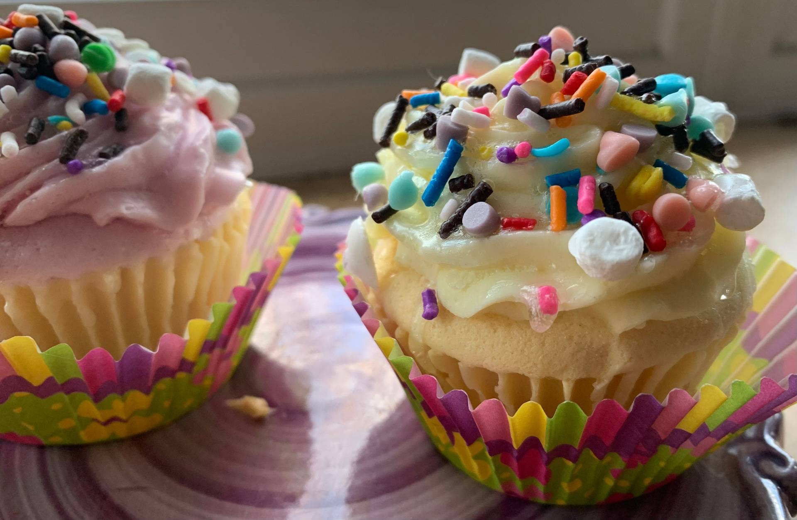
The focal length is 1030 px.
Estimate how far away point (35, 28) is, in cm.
19.7
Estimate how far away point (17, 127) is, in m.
0.190
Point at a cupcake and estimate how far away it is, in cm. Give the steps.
Position in the image: (556, 228)
Edge pixels: (358, 193), (747, 260)
Span in the image = sqrt((747 - 358)^2 + (260 - 193)^2) = 395 px
Actual span: about 6.6 cm
Distance from the camera = focal length * actual span / span in the image = 1030 * 6.6 / 395 = 17.2 cm
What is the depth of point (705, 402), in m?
0.165
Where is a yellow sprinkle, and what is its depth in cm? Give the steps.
Position in the image: (642, 108)
Edge pixels: (611, 99), (674, 116)
Span in the image = sqrt((674 - 611)^2 + (116 - 99)^2) = 65 px
Actual span: about 1.1 cm
Distance from the camera = focal length * actual span / span in the image = 1030 * 1.1 / 65 = 17.4 cm
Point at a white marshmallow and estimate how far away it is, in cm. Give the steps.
Position in the image: (607, 248)
Edge pixels: (568, 244), (641, 252)
Span in the image = sqrt((641 - 568)^2 + (252 - 244)^2) = 73 px
Actual span: about 1.1 cm
Distance from the camera = focal length * actual span / span in the image = 1030 * 1.1 / 73 = 15.5 cm
